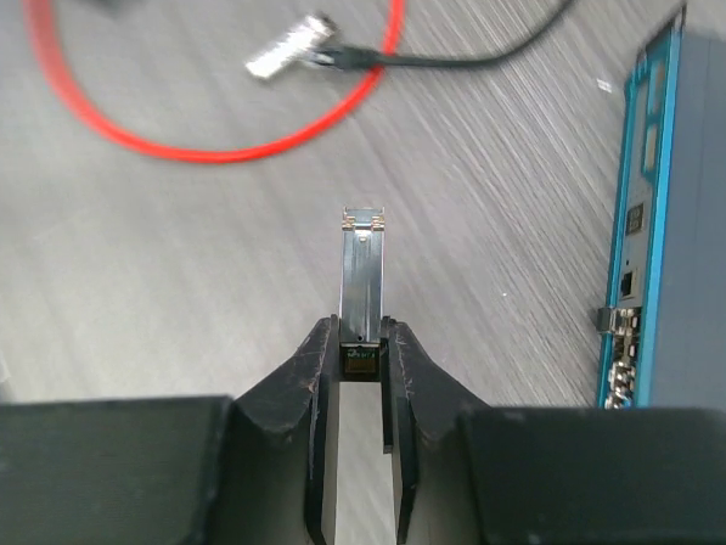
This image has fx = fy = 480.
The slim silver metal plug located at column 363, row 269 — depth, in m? Roughly 0.156 m
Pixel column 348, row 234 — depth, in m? Roughly 0.158 m
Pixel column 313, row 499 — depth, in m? Roughly 0.068 m
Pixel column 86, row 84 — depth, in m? Roughly 0.272 m
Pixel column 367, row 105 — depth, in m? Roughly 0.275 m
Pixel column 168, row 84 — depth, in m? Roughly 0.273 m
